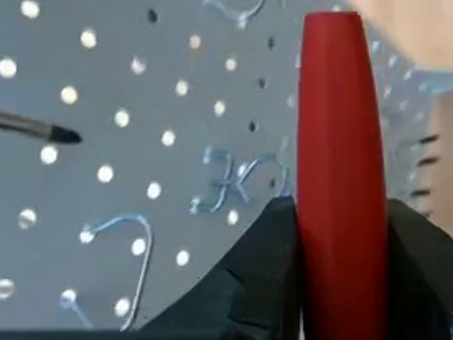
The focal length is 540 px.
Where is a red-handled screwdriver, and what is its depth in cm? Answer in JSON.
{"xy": [338, 144], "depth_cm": 9.0}
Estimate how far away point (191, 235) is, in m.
0.255
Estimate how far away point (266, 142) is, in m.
0.293
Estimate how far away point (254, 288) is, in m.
0.068
